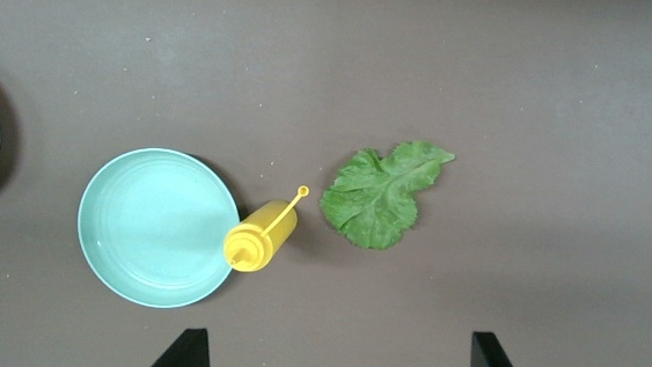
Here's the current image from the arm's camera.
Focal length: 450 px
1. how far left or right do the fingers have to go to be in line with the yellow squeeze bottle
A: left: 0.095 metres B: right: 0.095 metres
A
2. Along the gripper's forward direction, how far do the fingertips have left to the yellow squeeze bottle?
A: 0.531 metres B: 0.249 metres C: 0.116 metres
B
